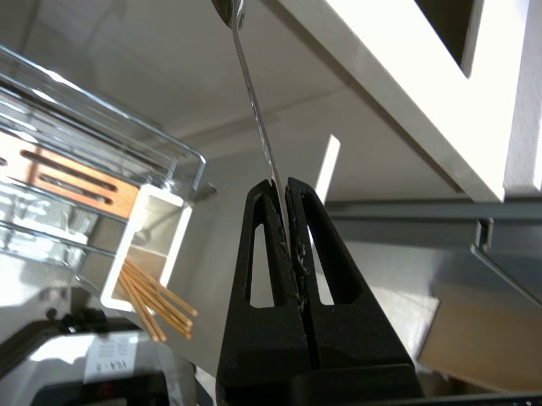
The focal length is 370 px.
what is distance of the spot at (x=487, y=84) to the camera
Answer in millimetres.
Looks like 541 mm.

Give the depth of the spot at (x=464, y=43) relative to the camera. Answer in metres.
It's roughly 0.559 m from the lens.

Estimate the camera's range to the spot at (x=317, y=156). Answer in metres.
0.405 m or so.

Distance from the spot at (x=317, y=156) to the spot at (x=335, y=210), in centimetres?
Looks like 51.3 cm.

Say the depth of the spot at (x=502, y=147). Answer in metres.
0.578 m, roughly.

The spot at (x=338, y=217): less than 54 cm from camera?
no

